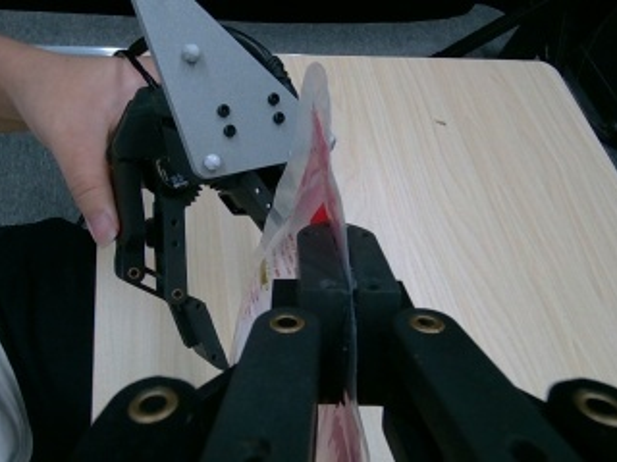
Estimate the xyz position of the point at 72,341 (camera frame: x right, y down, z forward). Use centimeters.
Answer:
(-22.4, 10.5, 39.0)

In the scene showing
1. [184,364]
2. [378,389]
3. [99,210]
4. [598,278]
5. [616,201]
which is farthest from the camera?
[616,201]

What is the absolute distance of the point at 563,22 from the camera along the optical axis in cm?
130.4

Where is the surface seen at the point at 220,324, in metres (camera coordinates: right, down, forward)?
(-0.074, 0.078, 0.350)

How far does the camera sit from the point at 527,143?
0.517 metres

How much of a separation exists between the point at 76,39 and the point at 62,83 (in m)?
1.273

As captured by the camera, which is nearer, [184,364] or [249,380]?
[249,380]

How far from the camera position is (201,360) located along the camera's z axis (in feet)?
1.098

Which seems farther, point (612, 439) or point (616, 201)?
point (616, 201)

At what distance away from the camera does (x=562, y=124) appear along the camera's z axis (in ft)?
1.790

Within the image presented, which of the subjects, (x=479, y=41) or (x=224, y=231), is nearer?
(x=224, y=231)

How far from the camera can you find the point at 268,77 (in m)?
0.169

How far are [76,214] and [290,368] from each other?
1.114 meters

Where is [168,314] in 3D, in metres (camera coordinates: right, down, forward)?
(-0.117, 0.070, 0.346)

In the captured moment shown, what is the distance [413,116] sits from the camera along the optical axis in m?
0.500

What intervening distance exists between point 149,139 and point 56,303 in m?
0.305

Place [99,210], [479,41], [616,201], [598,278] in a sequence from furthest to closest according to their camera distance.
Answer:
[479,41], [616,201], [598,278], [99,210]

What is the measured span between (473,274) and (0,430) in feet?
1.399

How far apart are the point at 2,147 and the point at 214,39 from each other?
3.891ft

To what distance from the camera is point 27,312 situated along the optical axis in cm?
38.3

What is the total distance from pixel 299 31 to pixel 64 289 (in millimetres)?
1237

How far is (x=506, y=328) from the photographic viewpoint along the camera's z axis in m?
0.399

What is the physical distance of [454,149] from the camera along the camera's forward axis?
1.604ft
